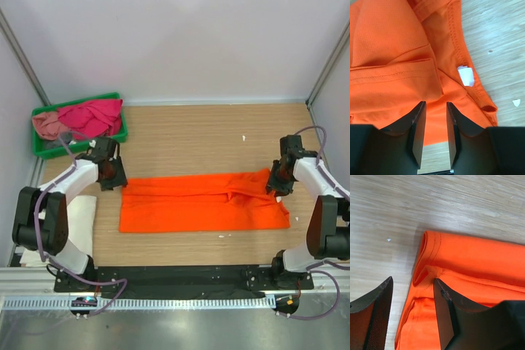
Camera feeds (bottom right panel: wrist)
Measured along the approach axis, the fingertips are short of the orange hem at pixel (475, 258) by 3 centimetres.
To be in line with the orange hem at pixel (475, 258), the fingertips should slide 8 centimetres right.
